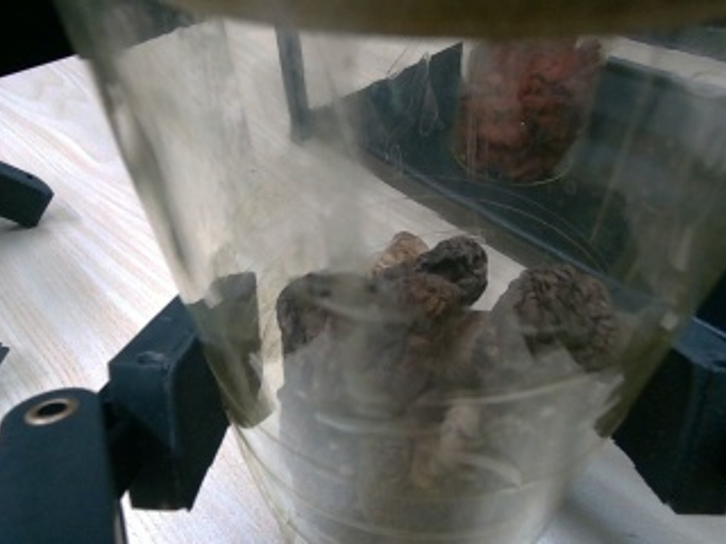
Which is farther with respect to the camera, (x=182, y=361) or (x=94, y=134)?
(x=94, y=134)

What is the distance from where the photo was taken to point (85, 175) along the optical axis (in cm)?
26.8

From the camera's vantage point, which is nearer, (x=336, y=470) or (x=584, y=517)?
(x=336, y=470)

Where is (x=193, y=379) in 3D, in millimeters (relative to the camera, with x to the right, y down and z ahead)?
(-26, 16, 75)

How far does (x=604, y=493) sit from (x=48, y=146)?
0.329 metres

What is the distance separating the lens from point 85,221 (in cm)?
24.0

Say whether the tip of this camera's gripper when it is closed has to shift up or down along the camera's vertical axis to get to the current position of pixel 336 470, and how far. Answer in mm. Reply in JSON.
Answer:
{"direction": "down", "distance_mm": 22}

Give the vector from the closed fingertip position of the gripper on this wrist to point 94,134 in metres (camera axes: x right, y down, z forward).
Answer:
(-0.173, -0.090, 0.187)

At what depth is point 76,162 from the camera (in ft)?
0.913

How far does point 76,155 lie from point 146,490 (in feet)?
0.884

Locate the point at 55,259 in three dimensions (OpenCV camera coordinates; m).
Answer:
(-0.138, -0.006, 0.221)

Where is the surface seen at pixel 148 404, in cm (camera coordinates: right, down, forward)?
(-3.0, 1.8, 6.8)

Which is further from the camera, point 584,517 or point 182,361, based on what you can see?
point 584,517

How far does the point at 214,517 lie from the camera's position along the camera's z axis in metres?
0.140

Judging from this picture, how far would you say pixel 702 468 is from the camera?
2.77 inches

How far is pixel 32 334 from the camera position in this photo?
0.191 meters

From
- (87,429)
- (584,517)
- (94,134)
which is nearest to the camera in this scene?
(87,429)

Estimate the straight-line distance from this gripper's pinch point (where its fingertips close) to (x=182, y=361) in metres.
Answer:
0.055

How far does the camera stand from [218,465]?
0.492ft

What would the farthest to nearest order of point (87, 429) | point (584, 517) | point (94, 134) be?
point (94, 134), point (584, 517), point (87, 429)

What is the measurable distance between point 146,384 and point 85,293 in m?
0.162

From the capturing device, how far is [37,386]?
6.81 inches

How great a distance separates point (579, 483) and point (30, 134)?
343 millimetres

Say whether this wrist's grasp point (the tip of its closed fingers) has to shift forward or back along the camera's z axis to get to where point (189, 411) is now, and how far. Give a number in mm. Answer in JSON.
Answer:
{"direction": "back", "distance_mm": 39}

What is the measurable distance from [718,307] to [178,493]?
0.190 m

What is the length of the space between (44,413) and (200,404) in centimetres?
2.1

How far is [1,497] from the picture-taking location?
49 millimetres
